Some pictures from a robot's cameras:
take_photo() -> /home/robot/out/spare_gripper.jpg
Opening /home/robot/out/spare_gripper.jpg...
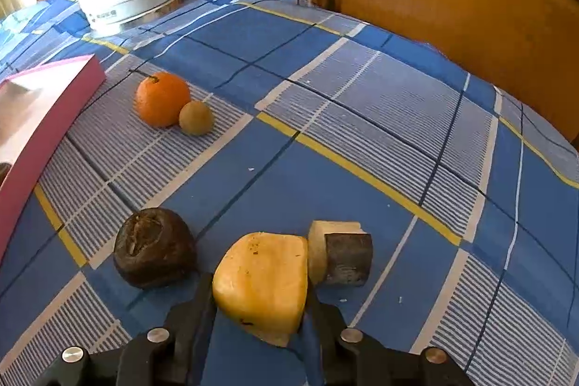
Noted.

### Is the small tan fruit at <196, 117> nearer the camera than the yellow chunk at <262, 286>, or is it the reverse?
yellow chunk

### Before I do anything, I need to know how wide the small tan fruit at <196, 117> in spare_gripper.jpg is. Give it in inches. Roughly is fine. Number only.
1

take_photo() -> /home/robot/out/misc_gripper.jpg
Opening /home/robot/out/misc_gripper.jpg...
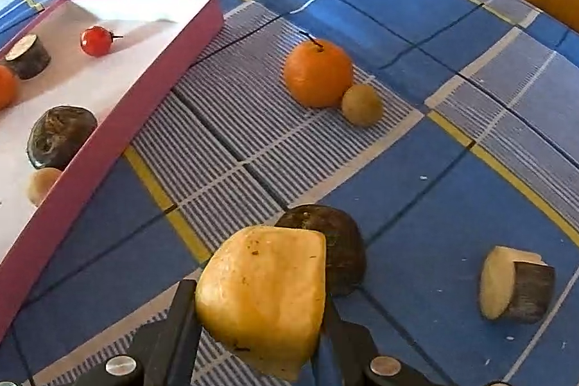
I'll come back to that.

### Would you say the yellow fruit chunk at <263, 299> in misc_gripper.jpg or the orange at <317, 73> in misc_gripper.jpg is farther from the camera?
orange

